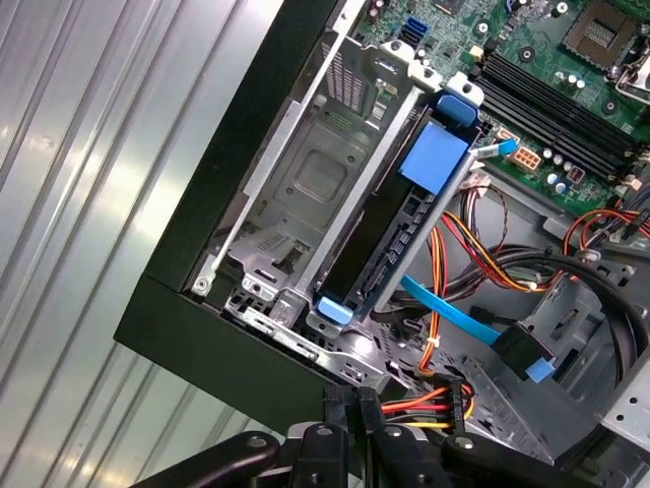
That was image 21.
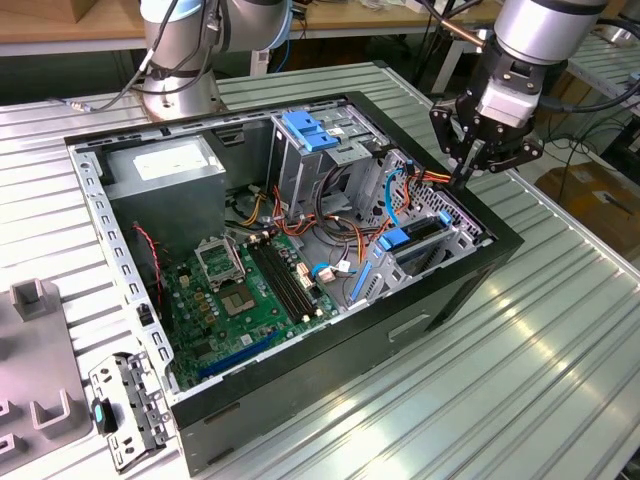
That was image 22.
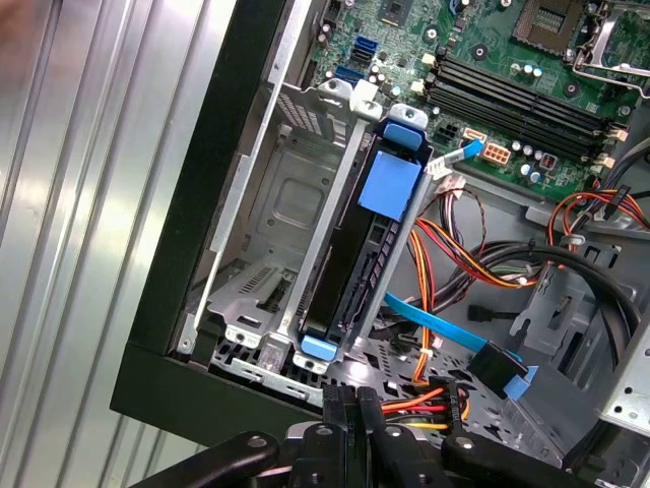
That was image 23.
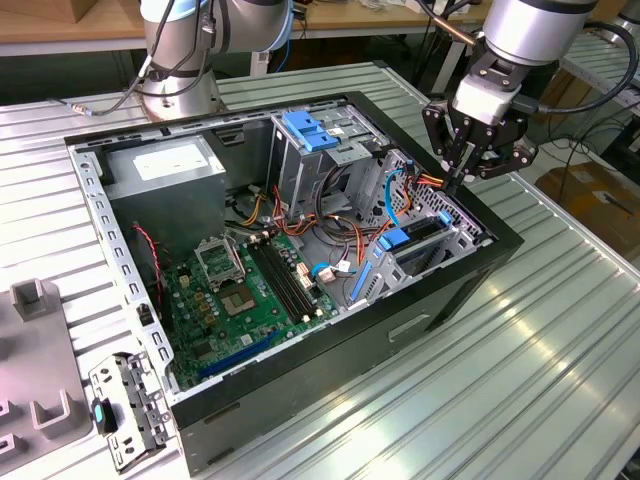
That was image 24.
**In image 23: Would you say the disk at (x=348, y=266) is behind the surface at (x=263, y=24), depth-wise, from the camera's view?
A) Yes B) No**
A)

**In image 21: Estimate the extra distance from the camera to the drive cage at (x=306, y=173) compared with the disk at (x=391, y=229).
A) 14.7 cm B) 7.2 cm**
A)

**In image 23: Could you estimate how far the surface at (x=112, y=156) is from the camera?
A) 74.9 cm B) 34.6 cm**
B)

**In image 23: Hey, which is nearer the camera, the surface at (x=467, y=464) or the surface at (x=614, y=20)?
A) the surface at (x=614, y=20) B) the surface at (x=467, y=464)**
B)

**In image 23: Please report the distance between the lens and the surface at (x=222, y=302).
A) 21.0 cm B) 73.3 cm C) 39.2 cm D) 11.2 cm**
A)

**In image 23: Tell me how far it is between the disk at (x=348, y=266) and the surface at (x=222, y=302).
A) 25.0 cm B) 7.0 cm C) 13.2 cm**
B)

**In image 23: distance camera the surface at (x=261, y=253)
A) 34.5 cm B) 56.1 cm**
A)

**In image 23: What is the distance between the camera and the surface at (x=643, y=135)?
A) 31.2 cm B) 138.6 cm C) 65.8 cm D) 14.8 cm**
A)

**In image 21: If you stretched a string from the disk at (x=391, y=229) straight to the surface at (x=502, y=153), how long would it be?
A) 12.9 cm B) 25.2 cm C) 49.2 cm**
A)

